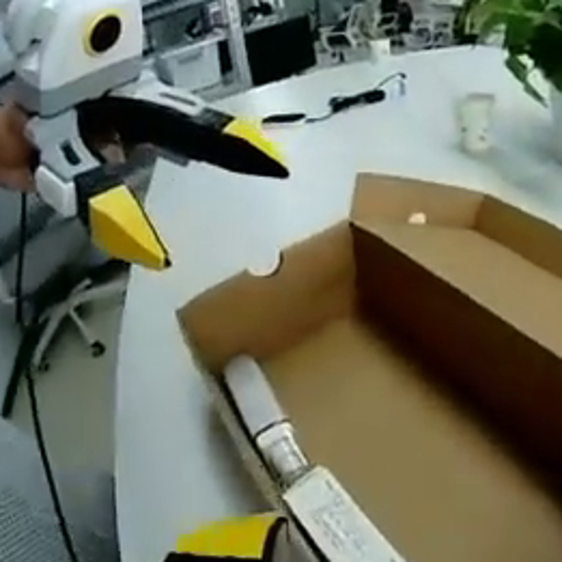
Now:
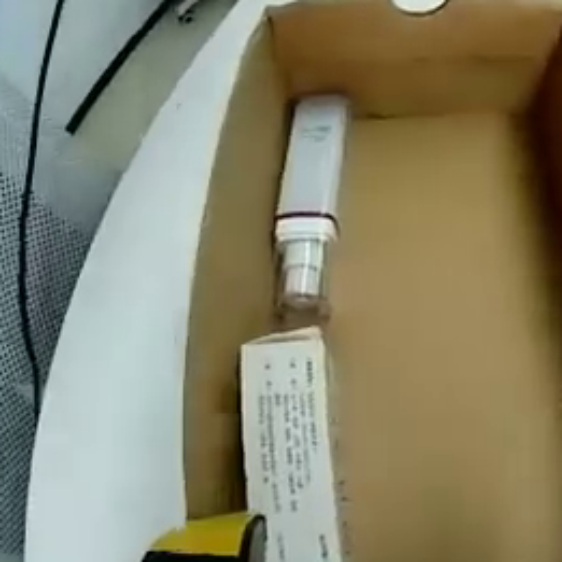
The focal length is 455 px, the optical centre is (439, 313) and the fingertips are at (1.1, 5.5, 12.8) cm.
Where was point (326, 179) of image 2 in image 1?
[270, 401]
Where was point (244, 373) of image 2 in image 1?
[293, 505]
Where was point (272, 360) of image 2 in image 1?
[305, 492]
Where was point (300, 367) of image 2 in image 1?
[323, 487]
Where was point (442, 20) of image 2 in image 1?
[285, 273]
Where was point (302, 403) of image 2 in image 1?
[337, 504]
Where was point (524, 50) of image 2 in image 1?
[340, 266]
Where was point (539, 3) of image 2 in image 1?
[332, 232]
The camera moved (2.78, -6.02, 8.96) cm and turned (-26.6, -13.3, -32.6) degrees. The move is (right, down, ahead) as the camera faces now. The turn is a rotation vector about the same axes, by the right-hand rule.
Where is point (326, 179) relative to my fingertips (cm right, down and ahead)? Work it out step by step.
In image 1: (270, 401)
Lens distortion: too large to triangulate
Depth: about 20.2 cm
Right of the camera: about -5.3 cm
Down from the camera: about -6.3 cm
From the fingertips = (right, down, depth) - fingertips = (-5.3, -6.3, 20.2) - (1.1, 5.5, 12.8) = (-6.4, -11.8, 7.4) cm
Between the fingers? no
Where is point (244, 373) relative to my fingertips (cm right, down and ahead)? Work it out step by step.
In image 1: (293, 505)
Lens distortion: large, but it has little effect on this depth
Without the rotation = (293, 505) rotated by (26.6, 13.3, 32.6) degrees = (388, 220)
Shift in y = 220 - 373 = -153 px
Pixels from centre = 220 - 313 = -93 px
Depth = (focal length * move down - pixels from centre * move ahead) / shift = (455 * (-6.02) - (-93) * 8.96) / (-153) = (-2739.1 - (-833.28)) / (-153) = -1905.82 / (-153) = 12.5 cm
Right of the camera: about -5.8 cm
Down from the camera: about 1.8 cm
From the fingertips = (right, down, depth) - fingertips = (-5.8, 1.8, 12.5) - (1.1, 5.5, 12.8) = (-6.9, -3.7, -0.3) cm
Between the fingers? no
